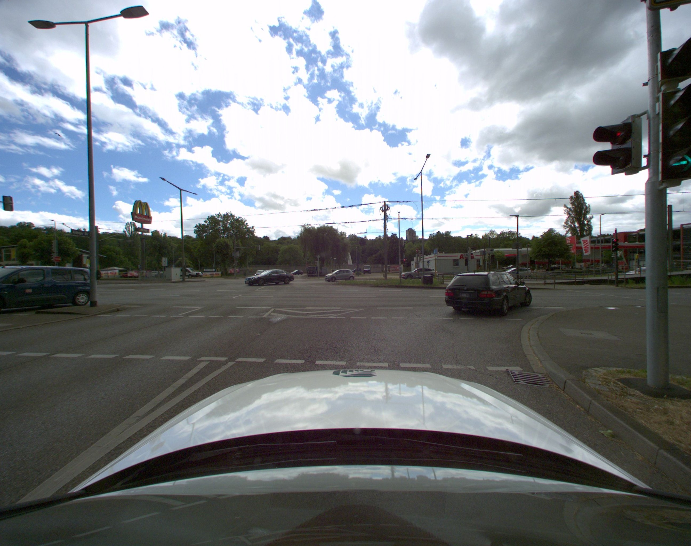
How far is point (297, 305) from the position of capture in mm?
11539

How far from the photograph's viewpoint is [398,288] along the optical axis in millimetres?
19126

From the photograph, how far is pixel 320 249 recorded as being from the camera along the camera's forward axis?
228 ft

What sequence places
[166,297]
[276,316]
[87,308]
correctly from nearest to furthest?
[276,316], [87,308], [166,297]

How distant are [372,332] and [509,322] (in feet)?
14.1

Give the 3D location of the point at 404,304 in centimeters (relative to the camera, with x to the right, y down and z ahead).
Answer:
(243, 146, 1161)

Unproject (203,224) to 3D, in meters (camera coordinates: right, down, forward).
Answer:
(-36.50, -11.57, 64.42)

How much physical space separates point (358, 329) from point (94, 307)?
10741mm

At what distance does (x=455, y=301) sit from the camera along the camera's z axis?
8.55 metres

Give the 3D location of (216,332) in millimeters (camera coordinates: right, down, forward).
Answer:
(-3460, 1539, 6664)

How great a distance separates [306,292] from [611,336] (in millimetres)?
14259

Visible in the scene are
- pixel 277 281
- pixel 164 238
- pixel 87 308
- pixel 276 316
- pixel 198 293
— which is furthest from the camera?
pixel 164 238

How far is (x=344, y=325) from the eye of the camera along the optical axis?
289 inches

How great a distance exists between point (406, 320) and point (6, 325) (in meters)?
11.4

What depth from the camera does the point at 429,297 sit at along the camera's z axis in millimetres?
13736

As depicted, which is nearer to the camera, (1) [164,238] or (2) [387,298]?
(2) [387,298]

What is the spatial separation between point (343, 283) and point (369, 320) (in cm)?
1691

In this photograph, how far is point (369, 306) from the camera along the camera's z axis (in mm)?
11072

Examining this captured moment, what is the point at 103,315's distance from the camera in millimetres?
9464

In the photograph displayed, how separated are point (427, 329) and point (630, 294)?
14874mm

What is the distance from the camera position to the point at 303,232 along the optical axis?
226 feet

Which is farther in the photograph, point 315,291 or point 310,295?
point 315,291
